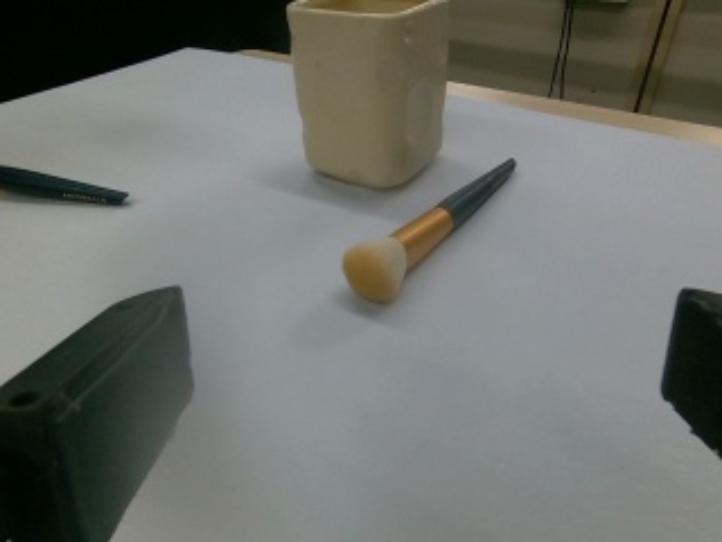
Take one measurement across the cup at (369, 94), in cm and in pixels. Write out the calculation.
True size ~ 9.6 cm
Endpoints: (296, 94), (445, 94)
Apparent size = 445 - 296 = 149 px
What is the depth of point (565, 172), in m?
0.34
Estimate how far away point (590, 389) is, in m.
0.20
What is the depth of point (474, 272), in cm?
25.7
